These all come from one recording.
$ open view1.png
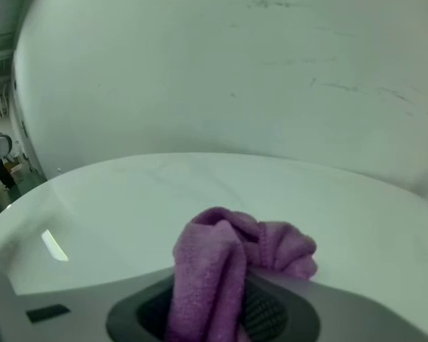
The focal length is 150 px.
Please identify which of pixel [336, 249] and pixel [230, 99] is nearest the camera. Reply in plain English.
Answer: That would be pixel [336, 249].
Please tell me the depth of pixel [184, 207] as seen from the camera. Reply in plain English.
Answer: Pixel [184, 207] sits about 19.7 cm away.
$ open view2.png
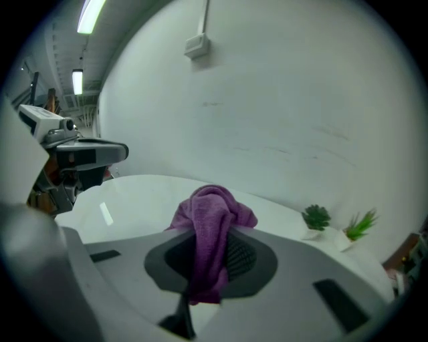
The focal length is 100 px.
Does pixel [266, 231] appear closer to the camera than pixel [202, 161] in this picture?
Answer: yes
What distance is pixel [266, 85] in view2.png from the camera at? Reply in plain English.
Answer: Looks like 22.6 cm.
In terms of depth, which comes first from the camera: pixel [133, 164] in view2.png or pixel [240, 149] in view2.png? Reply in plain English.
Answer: Pixel [240, 149] in view2.png is closer to the camera.
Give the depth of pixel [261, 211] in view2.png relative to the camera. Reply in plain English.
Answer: Roughly 28.6 cm.
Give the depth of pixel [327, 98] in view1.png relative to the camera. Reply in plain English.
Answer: It's about 24.3 cm away.
